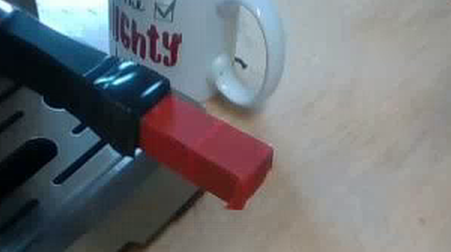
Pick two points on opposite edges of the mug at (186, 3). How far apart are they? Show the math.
Physical span ≈ 9.5 cm
Edges: (110, 3), (272, 3)
Apparent span = 272 - 110 = 162 px
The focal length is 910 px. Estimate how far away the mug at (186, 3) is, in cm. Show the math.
Distance = focal length × physical span / apparent span = 910 × 9.5 / 162 = 53.4 cm
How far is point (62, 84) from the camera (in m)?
0.335
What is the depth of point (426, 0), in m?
0.659
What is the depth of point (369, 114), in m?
0.576
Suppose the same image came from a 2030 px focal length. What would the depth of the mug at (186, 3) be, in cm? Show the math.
Distance = focal length × physical span / apparent span = 2030 × 9.5 / 162 = 119.0 cm
